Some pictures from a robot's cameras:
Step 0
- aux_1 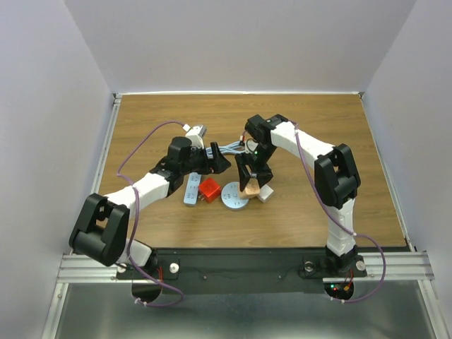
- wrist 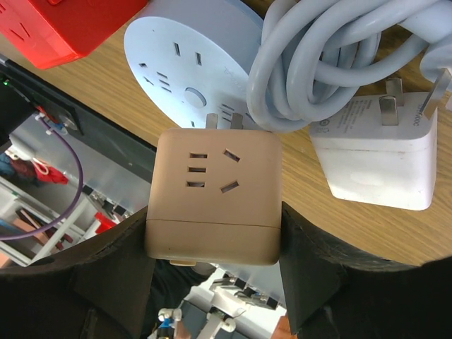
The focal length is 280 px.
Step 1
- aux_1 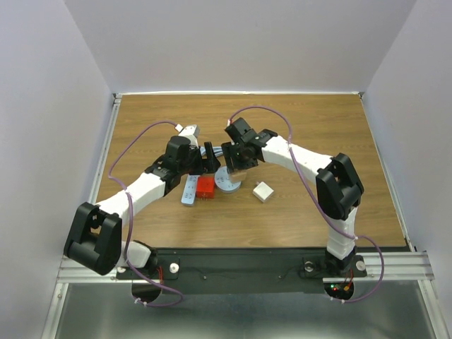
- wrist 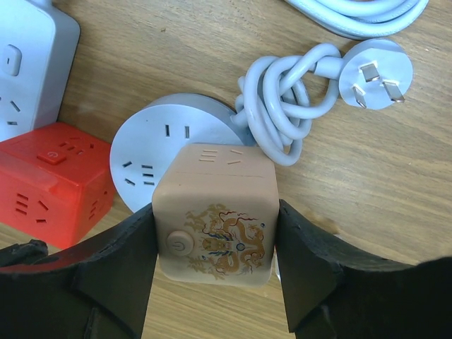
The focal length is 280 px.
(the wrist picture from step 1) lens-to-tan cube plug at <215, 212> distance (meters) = 0.119
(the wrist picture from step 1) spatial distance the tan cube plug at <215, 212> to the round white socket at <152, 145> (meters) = 0.082
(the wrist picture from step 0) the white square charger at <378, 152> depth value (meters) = 0.129
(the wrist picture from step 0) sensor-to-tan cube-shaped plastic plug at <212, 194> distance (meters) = 0.118
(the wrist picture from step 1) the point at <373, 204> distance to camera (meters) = 0.208
